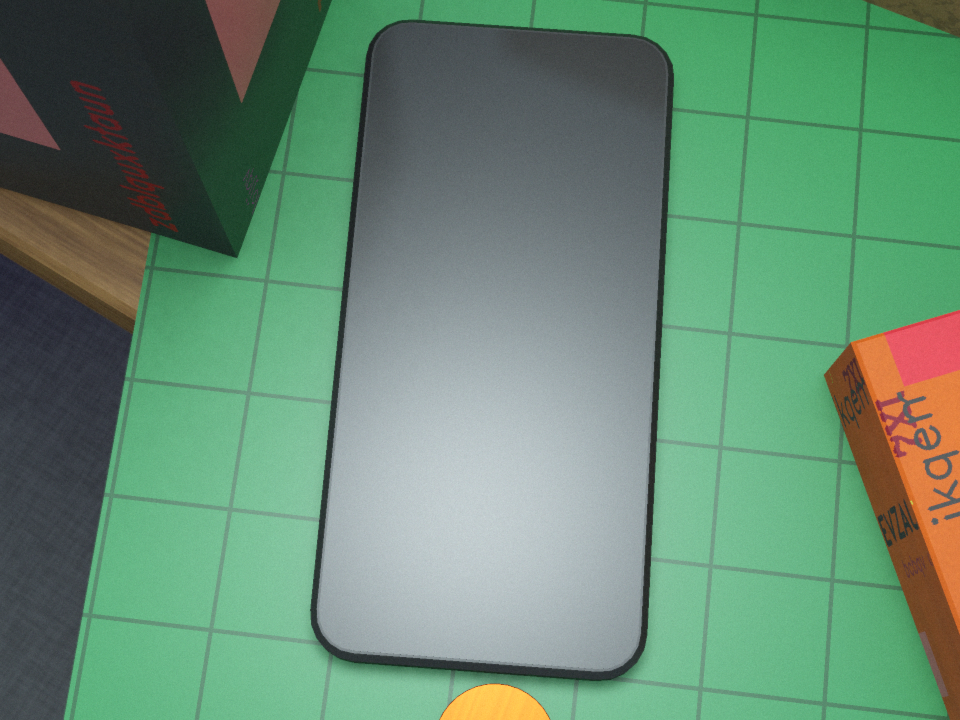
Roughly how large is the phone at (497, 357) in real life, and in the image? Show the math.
Real size: about 14.4 cm
Edge pixels: (475, 671), (521, 27)
Apparent size = sqrt((521 - 475)^2 + (671 - 27)^2) = 646 px
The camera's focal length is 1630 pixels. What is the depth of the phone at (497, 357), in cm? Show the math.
Depth = focal length * real size / apparent size = 1630 * 14.4 / 646 = 36.3 cm
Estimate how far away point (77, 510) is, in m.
1.06
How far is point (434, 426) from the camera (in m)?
0.34
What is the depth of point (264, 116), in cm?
34.9
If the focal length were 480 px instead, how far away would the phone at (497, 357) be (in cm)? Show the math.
Depth = focal length * real size / apparent size = 480 * 14.4 / 646 = 10.7 cm
